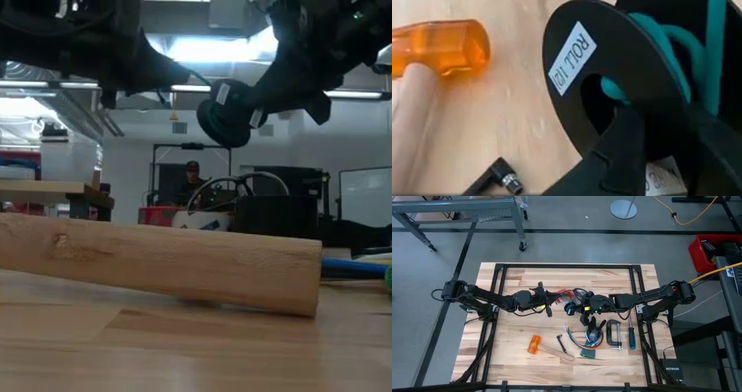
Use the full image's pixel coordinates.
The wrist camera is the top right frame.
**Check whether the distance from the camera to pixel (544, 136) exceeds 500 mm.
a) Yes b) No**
b

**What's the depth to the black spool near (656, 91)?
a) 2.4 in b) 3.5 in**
b

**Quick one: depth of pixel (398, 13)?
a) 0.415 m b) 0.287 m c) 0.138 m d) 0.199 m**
a

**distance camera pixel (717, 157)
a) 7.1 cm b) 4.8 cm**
a

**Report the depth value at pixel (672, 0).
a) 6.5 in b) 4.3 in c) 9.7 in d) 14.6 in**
b

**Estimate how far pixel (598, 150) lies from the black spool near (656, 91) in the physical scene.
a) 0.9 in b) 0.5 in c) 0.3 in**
a

